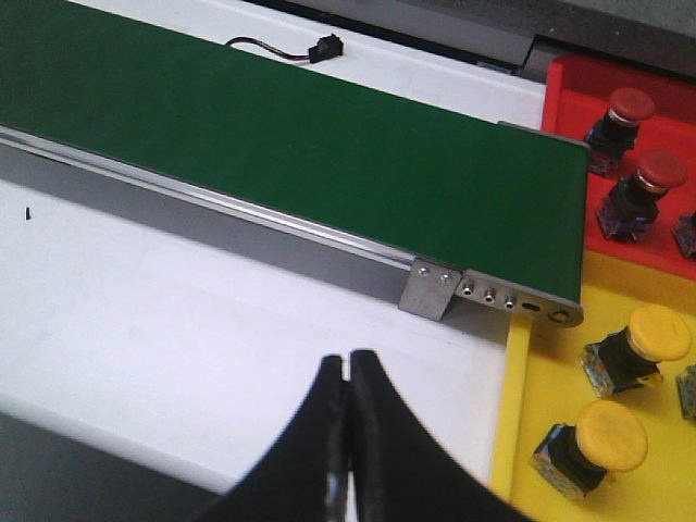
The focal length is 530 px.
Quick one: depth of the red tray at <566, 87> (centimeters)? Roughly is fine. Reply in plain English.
The distance from the camera to the red tray at <566, 87> is 58 centimetres.
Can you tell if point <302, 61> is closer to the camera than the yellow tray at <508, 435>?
No
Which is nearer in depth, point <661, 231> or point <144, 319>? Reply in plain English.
In the depth comparison of point <661, 231> and point <144, 319>, the closer one is point <144, 319>.
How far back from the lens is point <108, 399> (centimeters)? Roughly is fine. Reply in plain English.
The distance from the camera to point <108, 399> is 35 centimetres.
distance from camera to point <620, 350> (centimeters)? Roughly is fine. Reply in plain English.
The camera is separated from point <620, 350> by 36 centimetres.
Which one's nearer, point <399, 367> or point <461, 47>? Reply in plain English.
Weighing point <399, 367> against point <461, 47> for camera distance, the nearer is point <399, 367>.
